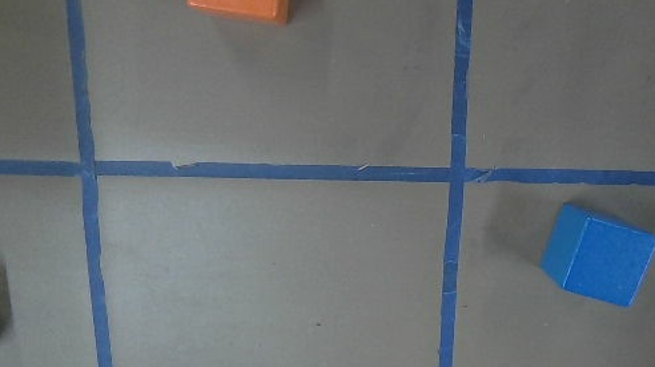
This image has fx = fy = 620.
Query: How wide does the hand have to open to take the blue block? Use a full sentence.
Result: From the image, the width of the blue block is estimated at 6.5 centimetres.
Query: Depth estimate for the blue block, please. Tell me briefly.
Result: The camera depth at the blue block is 38.4 centimetres.
